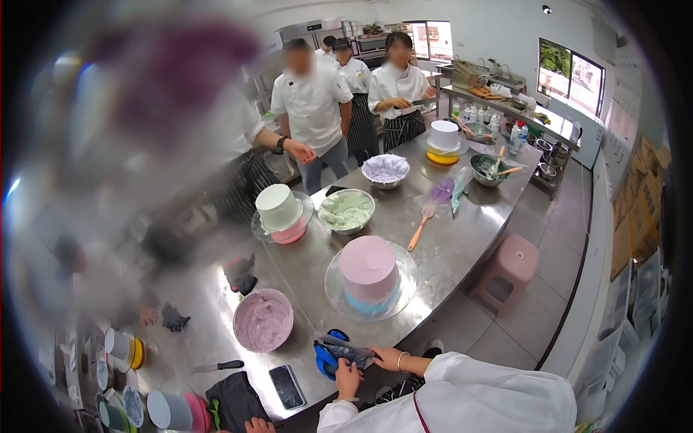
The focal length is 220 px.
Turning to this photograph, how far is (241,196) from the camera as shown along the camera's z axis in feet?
3.475

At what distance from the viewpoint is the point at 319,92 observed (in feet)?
4.412

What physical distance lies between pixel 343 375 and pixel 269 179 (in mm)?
1062

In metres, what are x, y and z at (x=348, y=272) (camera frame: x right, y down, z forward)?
(0.023, 0.143, 0.579)

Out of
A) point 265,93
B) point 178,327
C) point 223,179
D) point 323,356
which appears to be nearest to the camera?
point 323,356

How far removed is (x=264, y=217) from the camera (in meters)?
0.868

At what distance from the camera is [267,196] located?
86.5 cm

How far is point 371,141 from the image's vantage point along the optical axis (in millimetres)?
2347

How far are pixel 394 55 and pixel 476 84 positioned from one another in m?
1.755

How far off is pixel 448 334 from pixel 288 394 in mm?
1172

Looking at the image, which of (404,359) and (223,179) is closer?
(404,359)

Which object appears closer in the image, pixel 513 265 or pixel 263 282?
pixel 263 282

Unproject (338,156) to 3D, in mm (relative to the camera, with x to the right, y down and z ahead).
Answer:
(-14, -511, 1753)

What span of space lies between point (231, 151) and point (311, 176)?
96.0cm

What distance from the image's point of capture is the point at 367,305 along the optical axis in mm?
607

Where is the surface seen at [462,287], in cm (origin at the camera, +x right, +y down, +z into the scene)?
(86.3, 48.5, 134.0)

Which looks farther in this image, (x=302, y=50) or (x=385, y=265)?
(x=302, y=50)

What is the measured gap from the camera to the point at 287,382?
540mm

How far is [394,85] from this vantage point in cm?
116.0

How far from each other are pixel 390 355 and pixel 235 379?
1.749 feet

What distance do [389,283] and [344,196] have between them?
47.4 centimetres

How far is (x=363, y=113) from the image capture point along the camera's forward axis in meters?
2.069

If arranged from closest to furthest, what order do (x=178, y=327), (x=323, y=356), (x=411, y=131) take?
(x=323, y=356) < (x=178, y=327) < (x=411, y=131)
